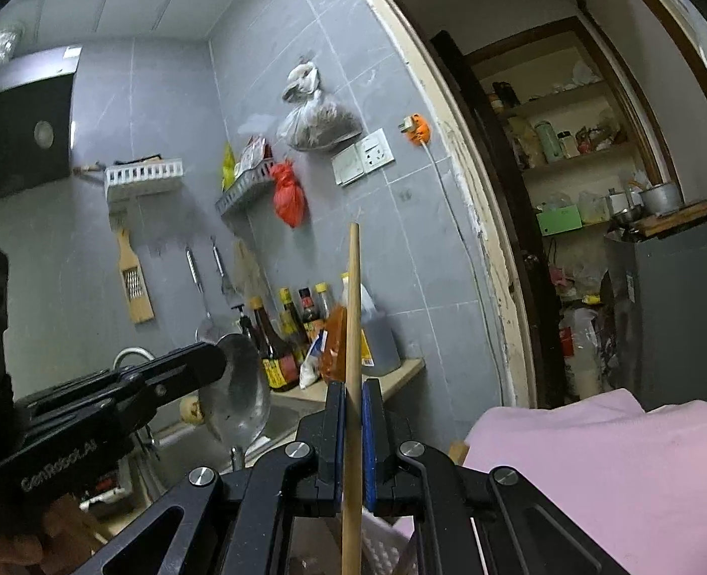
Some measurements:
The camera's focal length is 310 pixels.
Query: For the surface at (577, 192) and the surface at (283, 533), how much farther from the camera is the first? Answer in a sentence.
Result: The surface at (577, 192) is 134.2 cm farther back.
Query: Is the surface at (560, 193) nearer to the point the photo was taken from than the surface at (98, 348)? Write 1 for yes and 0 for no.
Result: 0
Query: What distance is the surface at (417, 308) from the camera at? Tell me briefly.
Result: 71.0 cm or so.
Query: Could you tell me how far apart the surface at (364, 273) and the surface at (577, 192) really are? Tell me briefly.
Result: Close to 152.0 cm.
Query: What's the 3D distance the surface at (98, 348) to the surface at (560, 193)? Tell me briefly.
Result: Approximately 222.0 cm.
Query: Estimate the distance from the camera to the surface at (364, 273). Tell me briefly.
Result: 78.3 cm from the camera.
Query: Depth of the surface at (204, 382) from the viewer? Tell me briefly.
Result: Somewhere near 12.8 cm.
